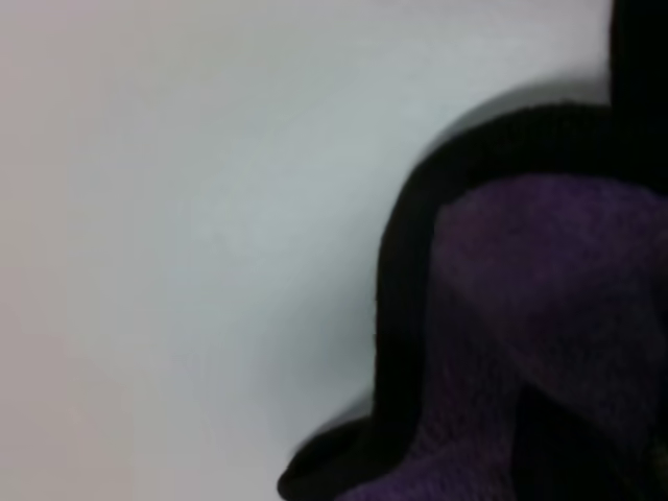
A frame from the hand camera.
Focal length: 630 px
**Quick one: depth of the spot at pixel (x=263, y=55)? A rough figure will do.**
about 11 cm

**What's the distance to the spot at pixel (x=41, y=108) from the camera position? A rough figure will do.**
about 13 cm

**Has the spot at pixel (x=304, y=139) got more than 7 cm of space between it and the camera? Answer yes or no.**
yes

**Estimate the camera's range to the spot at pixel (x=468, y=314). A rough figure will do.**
about 12 cm

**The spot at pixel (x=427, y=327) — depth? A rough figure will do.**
about 12 cm

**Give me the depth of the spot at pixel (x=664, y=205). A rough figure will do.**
about 11 cm

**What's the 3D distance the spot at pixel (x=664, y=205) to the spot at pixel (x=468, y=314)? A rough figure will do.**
about 4 cm

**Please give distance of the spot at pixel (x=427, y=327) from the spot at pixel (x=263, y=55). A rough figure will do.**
about 6 cm

